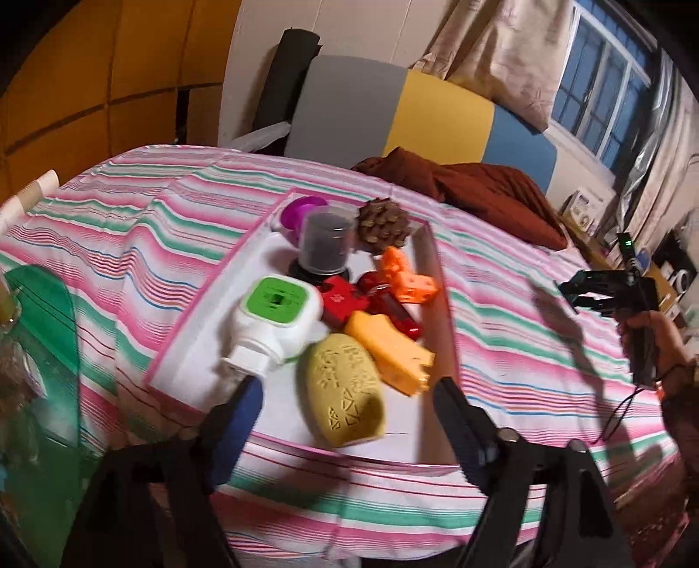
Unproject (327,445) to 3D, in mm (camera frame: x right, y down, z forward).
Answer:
(-12, 85, 147)

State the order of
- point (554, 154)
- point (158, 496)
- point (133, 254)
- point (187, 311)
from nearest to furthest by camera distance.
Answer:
point (158, 496) → point (187, 311) → point (133, 254) → point (554, 154)

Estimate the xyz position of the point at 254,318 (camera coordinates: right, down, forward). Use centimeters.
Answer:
(-5.4, 0.8, 15.2)

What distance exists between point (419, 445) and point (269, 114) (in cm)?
124.0

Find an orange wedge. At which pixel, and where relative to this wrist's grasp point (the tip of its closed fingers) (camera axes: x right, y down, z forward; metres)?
(388,344), offset (0.028, -0.008, 0.047)

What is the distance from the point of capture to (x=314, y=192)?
1.083ft

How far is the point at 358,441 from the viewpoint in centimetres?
13.5

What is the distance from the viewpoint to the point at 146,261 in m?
0.208

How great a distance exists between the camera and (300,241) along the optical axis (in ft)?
0.715

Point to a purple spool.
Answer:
(302, 209)

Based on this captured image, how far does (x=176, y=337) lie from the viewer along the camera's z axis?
148 millimetres

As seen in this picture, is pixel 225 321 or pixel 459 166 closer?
pixel 225 321

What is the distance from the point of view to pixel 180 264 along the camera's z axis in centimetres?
22.9

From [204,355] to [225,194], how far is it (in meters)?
0.276

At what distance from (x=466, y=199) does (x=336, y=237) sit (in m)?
0.434

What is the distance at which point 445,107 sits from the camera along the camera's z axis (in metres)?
0.773

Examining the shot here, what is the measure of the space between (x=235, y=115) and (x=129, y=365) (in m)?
1.459

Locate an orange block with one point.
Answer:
(406, 279)

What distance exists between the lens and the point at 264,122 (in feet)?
3.031

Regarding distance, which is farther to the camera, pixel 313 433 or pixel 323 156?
pixel 323 156

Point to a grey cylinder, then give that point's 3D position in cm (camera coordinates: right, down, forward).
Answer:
(325, 240), at (-1.7, -5.0, 20.5)

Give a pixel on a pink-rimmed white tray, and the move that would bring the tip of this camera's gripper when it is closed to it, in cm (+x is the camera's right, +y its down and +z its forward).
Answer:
(209, 349), offset (-9.8, -0.3, 4.3)

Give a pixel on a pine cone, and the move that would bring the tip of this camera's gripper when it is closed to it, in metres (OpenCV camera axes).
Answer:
(385, 225), offset (0.041, -0.121, 0.149)
